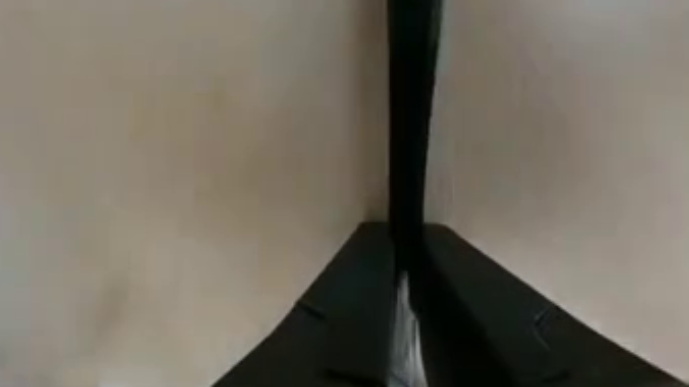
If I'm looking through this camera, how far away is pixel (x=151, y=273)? Depth: 118 mm.
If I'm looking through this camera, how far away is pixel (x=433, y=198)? Depth: 109 mm.
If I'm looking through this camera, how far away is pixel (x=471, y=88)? Depth: 102 mm.
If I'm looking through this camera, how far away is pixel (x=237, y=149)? Depth: 108 mm.
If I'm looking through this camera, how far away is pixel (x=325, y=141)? Depth: 107 mm.
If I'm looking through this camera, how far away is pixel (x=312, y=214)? Depth: 112 mm.
